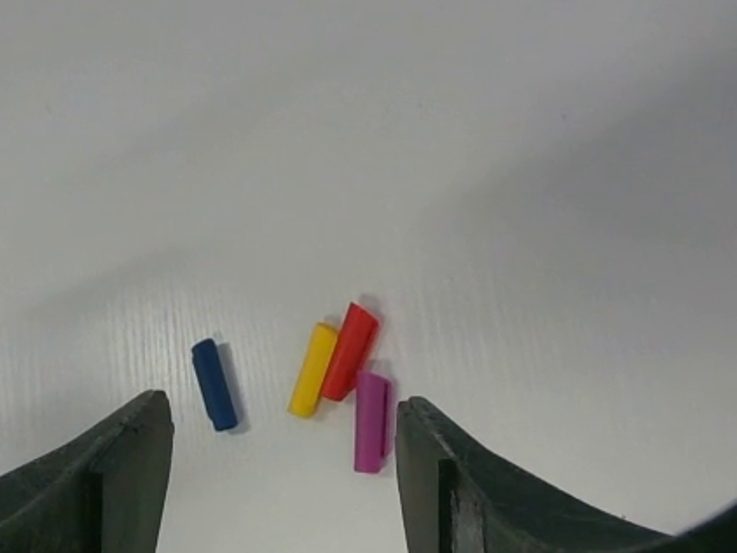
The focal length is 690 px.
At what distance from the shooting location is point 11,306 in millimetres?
362

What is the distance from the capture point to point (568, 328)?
273mm

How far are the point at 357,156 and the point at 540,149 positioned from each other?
0.080 meters

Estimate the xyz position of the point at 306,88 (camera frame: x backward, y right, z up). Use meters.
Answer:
(-0.335, -0.030, 0.090)

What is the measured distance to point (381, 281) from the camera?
0.301 m

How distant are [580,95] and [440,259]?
0.087 m

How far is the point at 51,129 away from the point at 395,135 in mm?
204

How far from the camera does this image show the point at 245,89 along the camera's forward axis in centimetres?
34.6

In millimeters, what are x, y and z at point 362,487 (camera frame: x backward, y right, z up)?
(-282, -3, -88)

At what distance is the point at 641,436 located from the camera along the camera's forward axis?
0.256m

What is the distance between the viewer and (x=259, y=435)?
0.988ft

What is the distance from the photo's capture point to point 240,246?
326 mm

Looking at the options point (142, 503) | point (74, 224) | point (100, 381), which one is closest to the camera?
point (142, 503)

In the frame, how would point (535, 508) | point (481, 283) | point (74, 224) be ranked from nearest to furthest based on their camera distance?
point (535, 508) < point (481, 283) < point (74, 224)

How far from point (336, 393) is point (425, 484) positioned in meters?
0.176

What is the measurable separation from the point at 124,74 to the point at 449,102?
0.602 feet

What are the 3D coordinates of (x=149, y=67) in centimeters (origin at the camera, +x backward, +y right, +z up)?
(-37.0, -11.9, 11.3)

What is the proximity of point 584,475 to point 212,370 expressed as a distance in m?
0.162

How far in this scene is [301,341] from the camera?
0.306m

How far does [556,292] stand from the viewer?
0.278 metres

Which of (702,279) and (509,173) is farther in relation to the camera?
(509,173)

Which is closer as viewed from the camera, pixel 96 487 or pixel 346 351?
pixel 96 487
